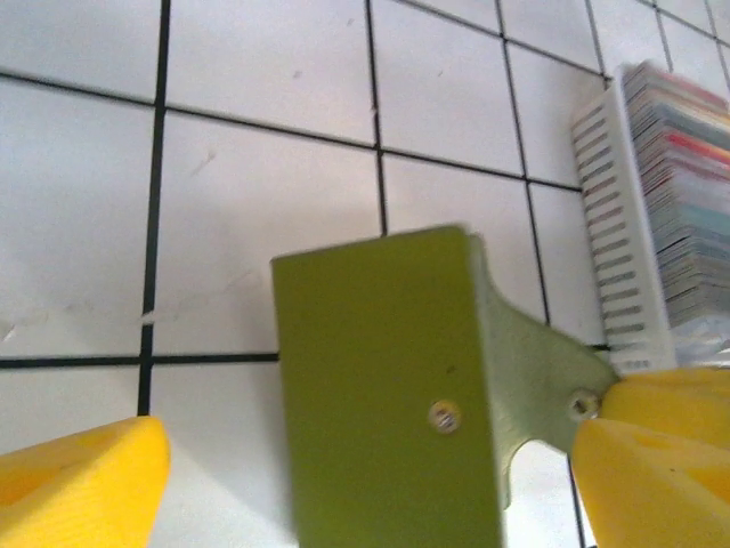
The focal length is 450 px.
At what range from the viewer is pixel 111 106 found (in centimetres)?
17.0

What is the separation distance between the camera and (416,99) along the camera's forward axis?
9.55 inches

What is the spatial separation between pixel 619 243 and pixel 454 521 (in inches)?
7.94

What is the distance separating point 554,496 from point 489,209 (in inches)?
5.90

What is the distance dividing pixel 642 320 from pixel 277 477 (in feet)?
0.668

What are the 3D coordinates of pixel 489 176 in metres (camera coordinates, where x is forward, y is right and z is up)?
(0.254, 0.072, 0.057)

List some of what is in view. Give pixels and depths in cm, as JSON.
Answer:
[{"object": "white ridged rack", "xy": [610, 218], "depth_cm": 26.5}, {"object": "credit cards", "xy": [684, 206], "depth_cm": 23.2}]

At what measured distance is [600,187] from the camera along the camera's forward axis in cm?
27.5

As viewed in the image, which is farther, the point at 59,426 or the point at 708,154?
the point at 708,154

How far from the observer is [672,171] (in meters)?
0.236

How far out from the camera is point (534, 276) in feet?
0.822

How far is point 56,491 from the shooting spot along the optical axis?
0.064 m

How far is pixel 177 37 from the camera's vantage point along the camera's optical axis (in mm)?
189

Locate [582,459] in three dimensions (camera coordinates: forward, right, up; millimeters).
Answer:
(91, 45, -37)

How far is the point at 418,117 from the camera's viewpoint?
240mm

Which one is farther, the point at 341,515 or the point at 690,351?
the point at 690,351

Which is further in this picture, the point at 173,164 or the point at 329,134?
the point at 329,134

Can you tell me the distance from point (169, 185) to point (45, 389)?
0.269 feet
